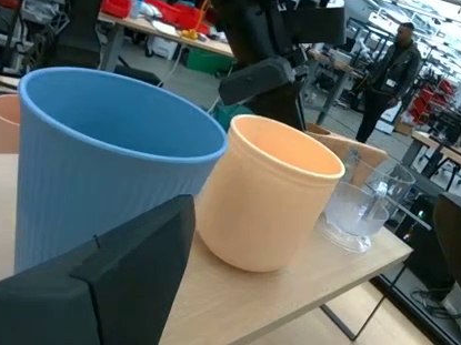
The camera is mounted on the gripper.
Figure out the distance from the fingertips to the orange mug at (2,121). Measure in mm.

341 millimeters

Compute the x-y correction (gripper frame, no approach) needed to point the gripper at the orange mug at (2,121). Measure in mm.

263 millimeters left, 35 millimeters down

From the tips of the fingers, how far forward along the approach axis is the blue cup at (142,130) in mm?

79 millimeters

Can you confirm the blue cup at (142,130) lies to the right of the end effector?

No

